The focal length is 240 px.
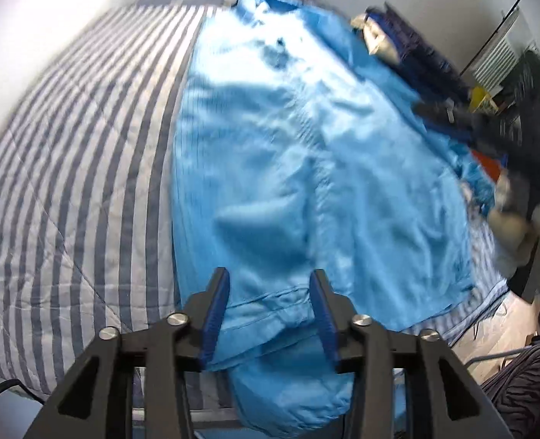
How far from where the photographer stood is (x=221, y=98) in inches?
9.68

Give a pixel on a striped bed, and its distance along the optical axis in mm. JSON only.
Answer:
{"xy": [67, 187], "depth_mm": 166}

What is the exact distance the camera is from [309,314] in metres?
0.171

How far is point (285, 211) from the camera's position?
217 mm

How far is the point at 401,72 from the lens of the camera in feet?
1.457

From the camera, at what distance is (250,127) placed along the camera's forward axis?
251mm

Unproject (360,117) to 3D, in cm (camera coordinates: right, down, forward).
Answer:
(15.0, -16.7, 34.5)

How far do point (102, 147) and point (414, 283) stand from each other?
1.254ft

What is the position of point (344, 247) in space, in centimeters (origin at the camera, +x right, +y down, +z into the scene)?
(7.2, 2.7, 21.7)

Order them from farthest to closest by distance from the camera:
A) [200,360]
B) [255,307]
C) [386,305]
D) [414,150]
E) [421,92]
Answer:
[421,92]
[414,150]
[386,305]
[255,307]
[200,360]

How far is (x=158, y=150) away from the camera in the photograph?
0.212 metres

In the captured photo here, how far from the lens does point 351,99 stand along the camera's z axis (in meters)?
0.367

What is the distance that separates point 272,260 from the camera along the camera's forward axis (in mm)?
196

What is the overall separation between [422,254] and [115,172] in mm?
366

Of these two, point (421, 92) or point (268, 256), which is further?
point (421, 92)

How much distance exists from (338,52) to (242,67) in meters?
0.325

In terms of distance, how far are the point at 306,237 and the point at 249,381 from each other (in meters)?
0.131

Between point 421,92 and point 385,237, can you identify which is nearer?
point 385,237
